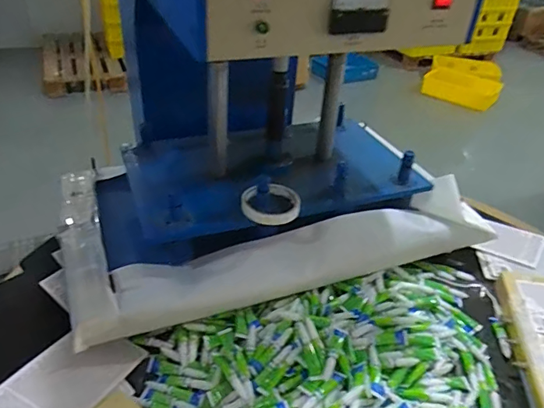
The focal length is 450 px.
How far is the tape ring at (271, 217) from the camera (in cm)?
70.2
